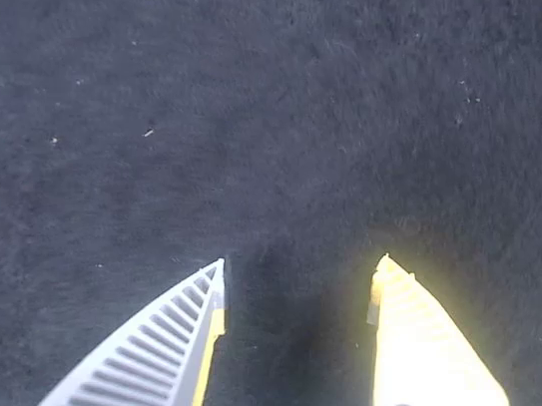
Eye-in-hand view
- Pixel x=531, y=370 or the black cloth near x=269, y=95, farther from camera?
a: the black cloth near x=269, y=95
b: pixel x=531, y=370
- b: pixel x=531, y=370
- Which one is farther, camera-wise: pixel x=537, y=139 or pixel x=428, y=312?
a: pixel x=428, y=312
b: pixel x=537, y=139
- b: pixel x=537, y=139
- nearer the camera? pixel x=313, y=346 or pixel x=403, y=363
a: pixel x=313, y=346
b: pixel x=403, y=363
- b: pixel x=403, y=363
- Looking at this photo, what's the depth of pixel x=532, y=133?
a: 12.0 in
b: 6.3 in
- b: 6.3 in
- Depth estimate for pixel x=332, y=92, please.
a: 5.9 in
b: 18.9 in
c: 10.5 in
d: 3.3 in
- a: 5.9 in
